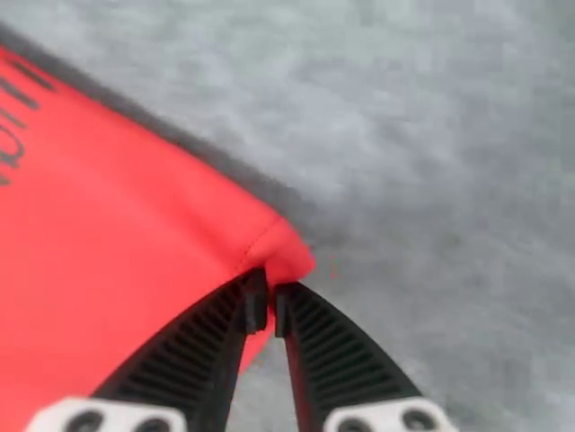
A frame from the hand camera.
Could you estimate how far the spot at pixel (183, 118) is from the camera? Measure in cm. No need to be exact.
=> 11 centimetres.
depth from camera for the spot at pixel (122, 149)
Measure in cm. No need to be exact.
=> 11 centimetres.
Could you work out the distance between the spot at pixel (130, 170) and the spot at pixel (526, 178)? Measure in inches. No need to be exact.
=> 4 inches.
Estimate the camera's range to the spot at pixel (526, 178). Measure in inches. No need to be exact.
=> 5 inches.
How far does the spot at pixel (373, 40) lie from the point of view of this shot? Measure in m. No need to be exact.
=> 0.10 metres.
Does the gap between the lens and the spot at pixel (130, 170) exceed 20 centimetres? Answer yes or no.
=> No.
